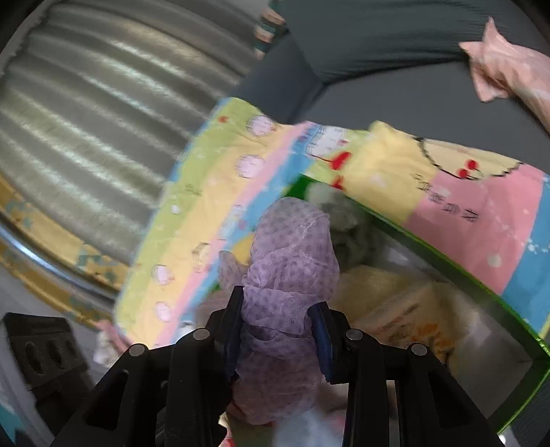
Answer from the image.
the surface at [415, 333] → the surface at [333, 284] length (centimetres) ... 6.0
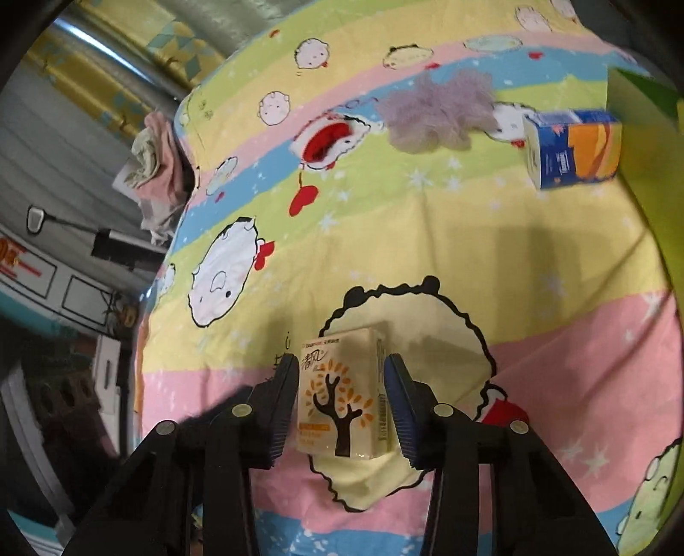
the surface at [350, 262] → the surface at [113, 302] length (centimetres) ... 240.8
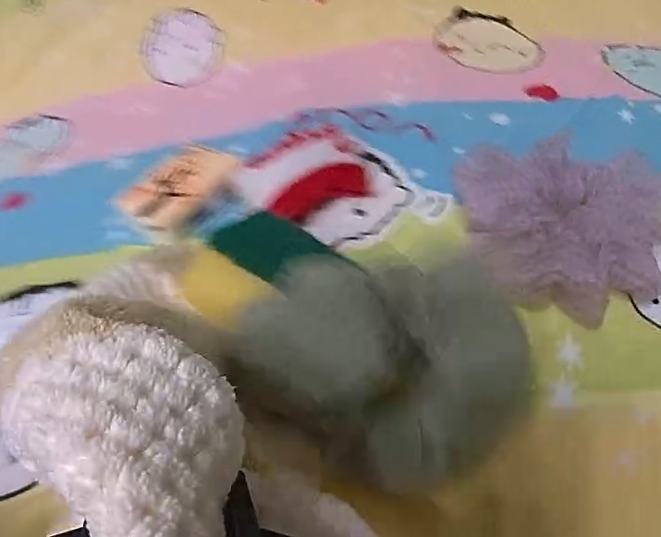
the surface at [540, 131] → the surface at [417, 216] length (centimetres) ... 12.2
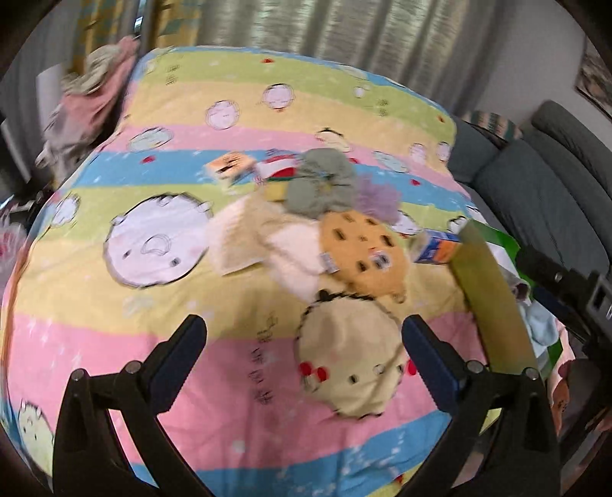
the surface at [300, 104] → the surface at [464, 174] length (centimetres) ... 69.9
